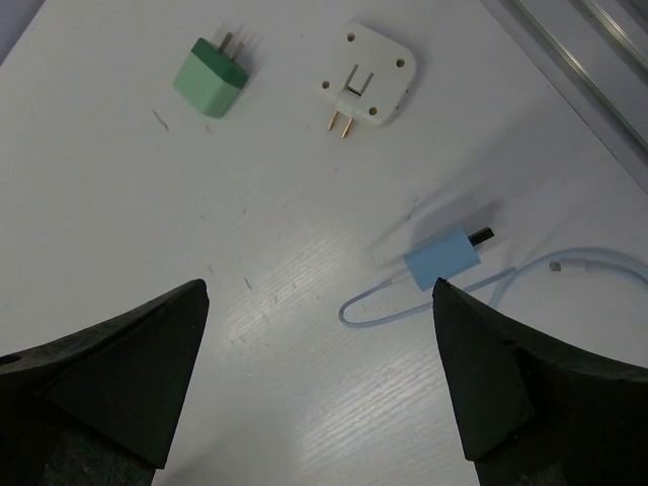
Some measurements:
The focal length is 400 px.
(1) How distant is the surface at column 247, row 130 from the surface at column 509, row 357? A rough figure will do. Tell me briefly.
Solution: Estimated: 0.28 m.
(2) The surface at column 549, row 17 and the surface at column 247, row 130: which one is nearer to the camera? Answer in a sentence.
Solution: It's the surface at column 549, row 17.
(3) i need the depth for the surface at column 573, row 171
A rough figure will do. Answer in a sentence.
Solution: That's 0.26 m.
